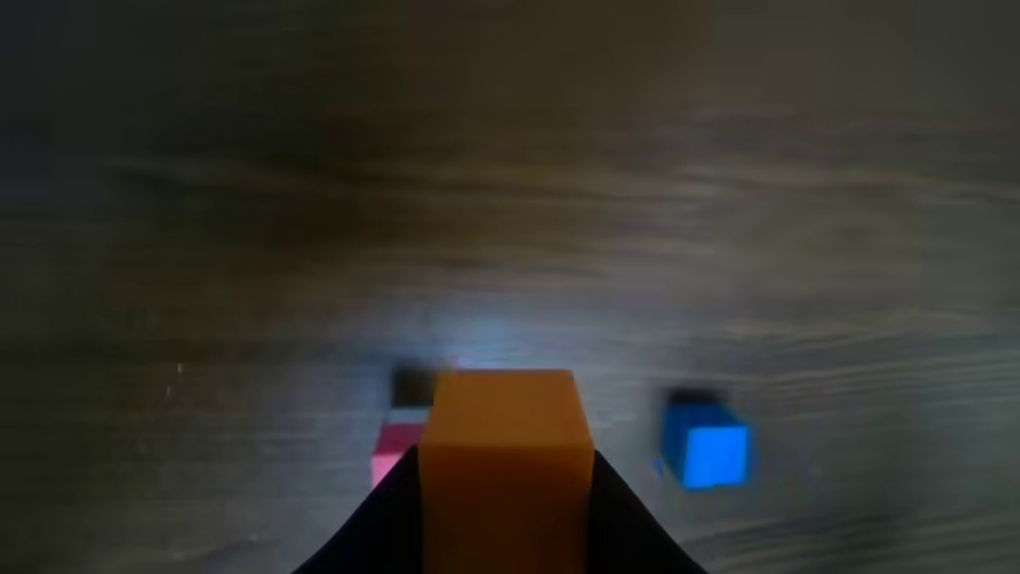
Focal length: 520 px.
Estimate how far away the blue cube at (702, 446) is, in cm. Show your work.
Real size ≈ 3.6 cm
Endpoints: (662, 446), (749, 446)
Size in pixels = 749 − 662 = 87 px
Depth = focal length × real size / size in pixels = 520 × 3.6 / 87 = 21.5 cm
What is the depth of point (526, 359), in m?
0.222
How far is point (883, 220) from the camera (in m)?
0.230
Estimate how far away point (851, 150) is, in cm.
22.3
